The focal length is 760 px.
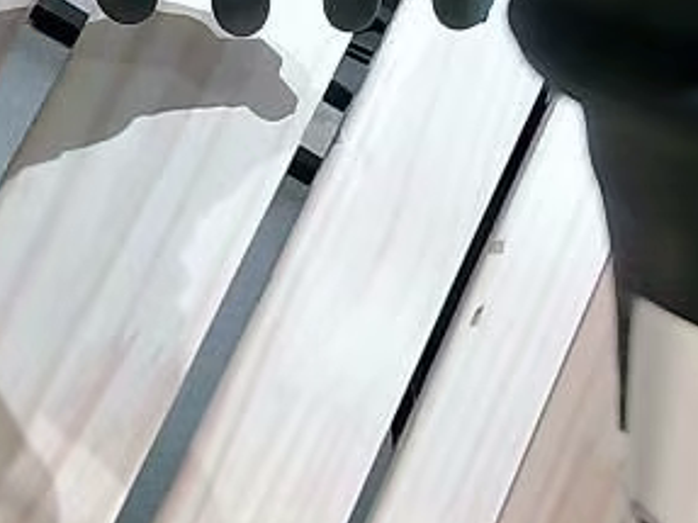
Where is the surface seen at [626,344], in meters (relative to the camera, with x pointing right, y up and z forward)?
(0.024, -0.007, 0.070)

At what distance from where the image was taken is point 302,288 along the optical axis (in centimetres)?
18.6

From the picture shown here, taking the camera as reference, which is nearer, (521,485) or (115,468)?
(115,468)

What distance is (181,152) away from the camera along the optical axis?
0.516 ft

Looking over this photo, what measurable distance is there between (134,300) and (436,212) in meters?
0.084

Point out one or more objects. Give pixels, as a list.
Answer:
- empty wooden crate (232, 363)

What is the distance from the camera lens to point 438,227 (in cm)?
20.6

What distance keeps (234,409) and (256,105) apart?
0.239ft

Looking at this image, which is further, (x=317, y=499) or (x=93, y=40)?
(x=317, y=499)

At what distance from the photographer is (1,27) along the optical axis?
130mm

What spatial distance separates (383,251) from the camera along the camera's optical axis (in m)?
0.197

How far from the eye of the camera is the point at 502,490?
0.254 meters

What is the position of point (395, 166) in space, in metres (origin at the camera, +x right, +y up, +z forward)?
(0.011, 0.024, 0.192)

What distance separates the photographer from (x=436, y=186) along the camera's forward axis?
20.2cm

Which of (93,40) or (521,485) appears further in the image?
(521,485)

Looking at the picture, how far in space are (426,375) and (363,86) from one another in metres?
0.088

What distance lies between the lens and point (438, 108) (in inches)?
7.65

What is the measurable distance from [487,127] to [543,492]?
0.401 feet
